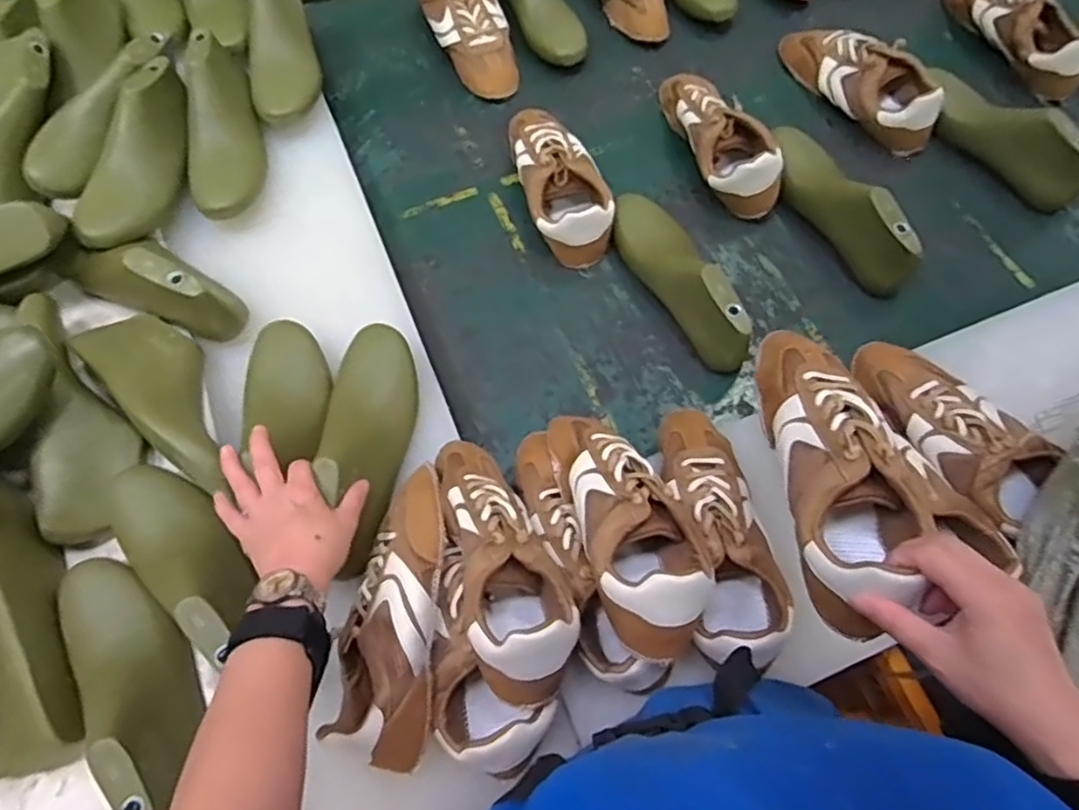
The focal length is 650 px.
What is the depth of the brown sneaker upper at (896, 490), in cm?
47.9
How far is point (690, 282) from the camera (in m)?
0.696
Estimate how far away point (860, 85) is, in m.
0.826
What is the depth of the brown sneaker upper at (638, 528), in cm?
55.4
